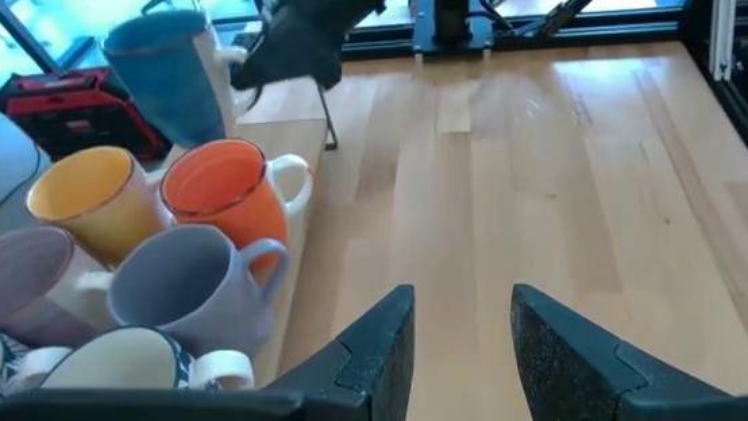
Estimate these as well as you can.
1. To swap the places of the yellower mug near [91, 197] and the handle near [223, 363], which way in the image must the yellower mug near [91, 197] move, left or right?
Right.
2. Which side of the yellower mug near [91, 197] is the midpoint between the yellower mug near [91, 197] and the handle, right or left?
Right.
3. If the blue mug near [169, 60] were moved to the opposite side of the gripper, would it then be to the right of the gripper from the camera's view?
Yes.
